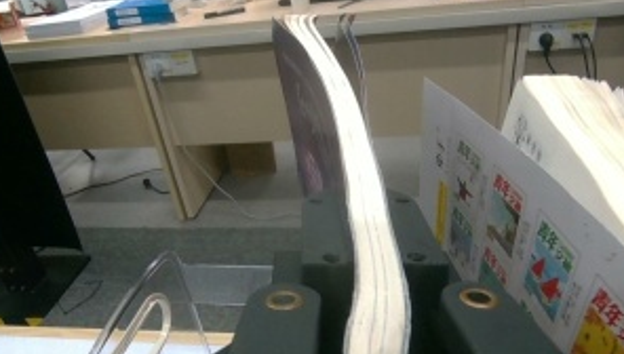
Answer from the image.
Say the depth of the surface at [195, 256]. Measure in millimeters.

1608

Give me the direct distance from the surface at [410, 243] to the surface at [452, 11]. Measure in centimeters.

134.4

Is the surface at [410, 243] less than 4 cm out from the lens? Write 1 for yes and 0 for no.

0

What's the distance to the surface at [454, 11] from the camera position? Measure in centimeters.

128.5

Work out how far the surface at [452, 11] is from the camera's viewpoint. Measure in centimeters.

128.6

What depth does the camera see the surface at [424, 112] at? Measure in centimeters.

24.1

